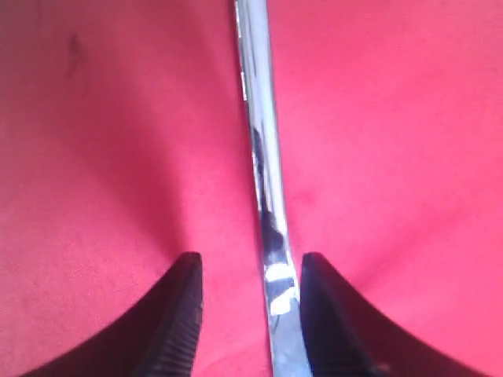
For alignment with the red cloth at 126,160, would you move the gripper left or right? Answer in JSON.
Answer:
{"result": "left"}
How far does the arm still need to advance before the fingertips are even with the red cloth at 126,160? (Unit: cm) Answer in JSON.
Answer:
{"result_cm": 1.7}
